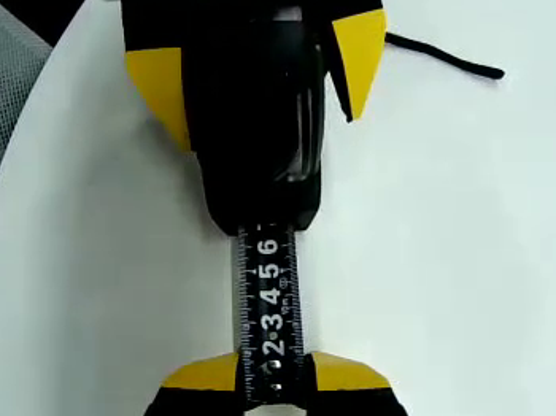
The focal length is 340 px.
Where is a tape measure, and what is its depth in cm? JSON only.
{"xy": [267, 259], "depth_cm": 12.7}
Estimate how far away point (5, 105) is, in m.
0.197
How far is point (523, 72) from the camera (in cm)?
19.7
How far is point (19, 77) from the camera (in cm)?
20.7
